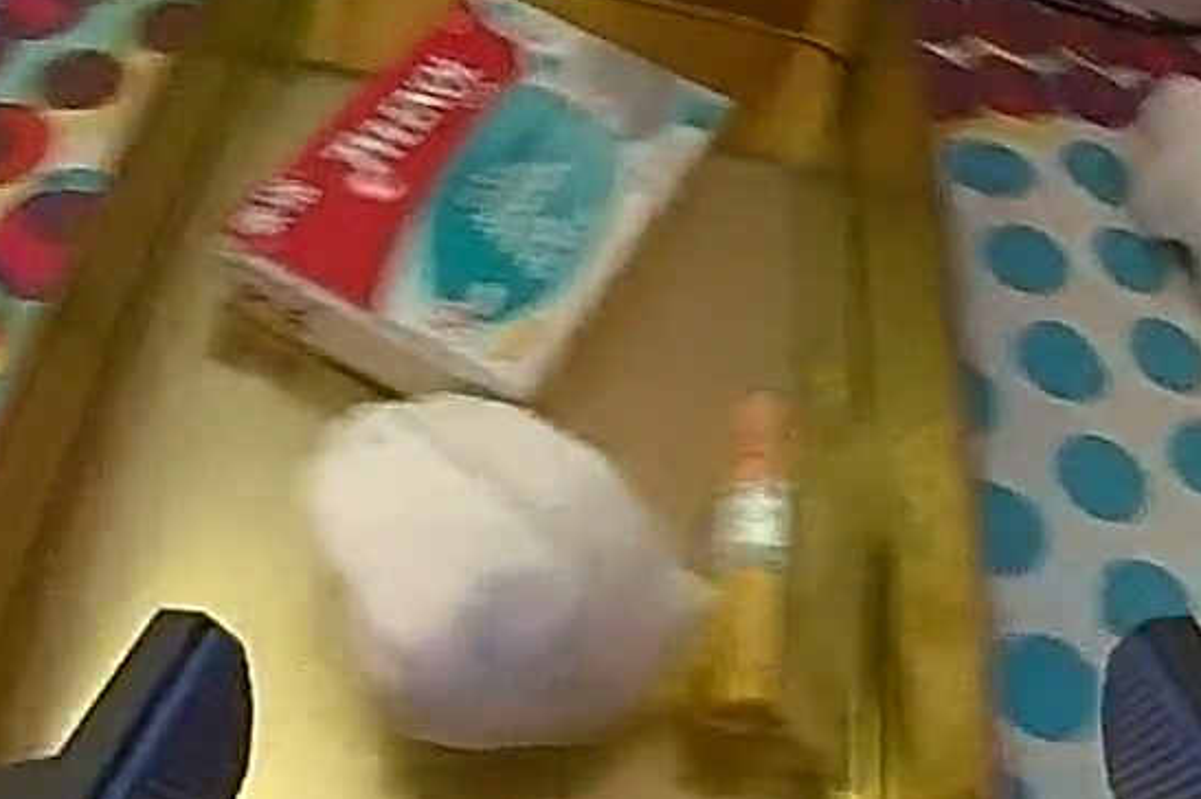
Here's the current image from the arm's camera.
lens-to-white cotton wad at (x=517, y=606) distance:
7.5 inches
width of the white cotton wad at (x=517, y=606):
2.0 inches
